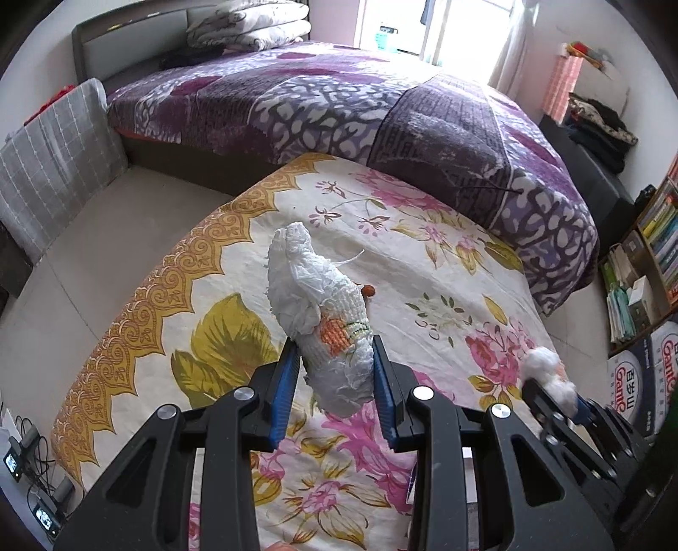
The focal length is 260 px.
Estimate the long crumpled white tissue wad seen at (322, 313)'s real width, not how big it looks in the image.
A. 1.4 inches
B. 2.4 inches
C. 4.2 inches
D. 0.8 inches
A

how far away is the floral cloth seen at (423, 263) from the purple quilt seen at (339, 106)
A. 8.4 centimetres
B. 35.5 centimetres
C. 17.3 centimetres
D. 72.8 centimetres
B

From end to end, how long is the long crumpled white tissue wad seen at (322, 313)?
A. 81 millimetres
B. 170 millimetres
A

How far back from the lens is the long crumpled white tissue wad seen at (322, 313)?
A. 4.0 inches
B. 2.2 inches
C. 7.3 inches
A

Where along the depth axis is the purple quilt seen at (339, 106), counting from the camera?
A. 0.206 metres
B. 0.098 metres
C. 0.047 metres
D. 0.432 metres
D

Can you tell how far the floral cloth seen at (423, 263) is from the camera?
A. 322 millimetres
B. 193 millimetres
A

